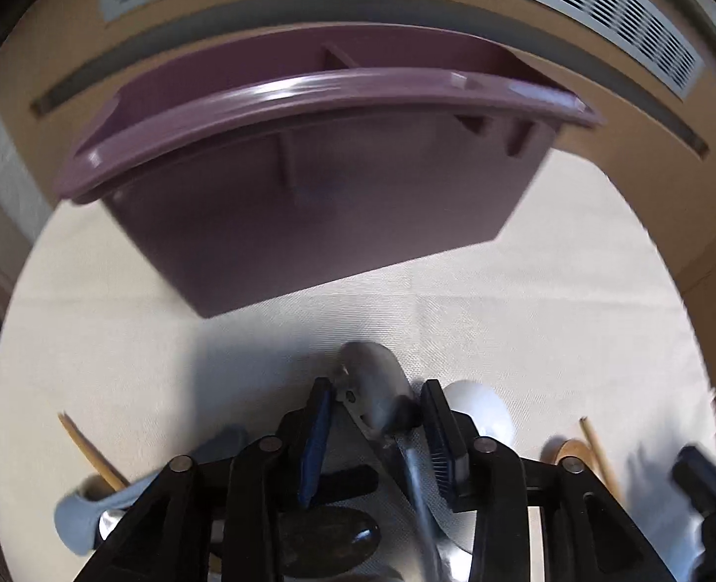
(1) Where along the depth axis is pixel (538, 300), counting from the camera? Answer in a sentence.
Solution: Measured from the camera, pixel (538, 300) is 14.9 cm away.
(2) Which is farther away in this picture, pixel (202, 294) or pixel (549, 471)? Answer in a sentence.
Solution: When pixel (202, 294) and pixel (549, 471) are compared by camera distance, the farther is pixel (202, 294).
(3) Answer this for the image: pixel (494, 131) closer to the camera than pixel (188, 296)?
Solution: yes
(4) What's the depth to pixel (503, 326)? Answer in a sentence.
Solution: The z-distance from the camera to pixel (503, 326) is 13.9 cm.
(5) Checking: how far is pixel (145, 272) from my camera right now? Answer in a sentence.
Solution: Relative to the camera, pixel (145, 272) sits at a depth of 14.7 cm.
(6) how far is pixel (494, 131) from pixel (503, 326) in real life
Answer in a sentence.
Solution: The actual distance between pixel (503, 326) and pixel (494, 131) is close to 9.3 cm.
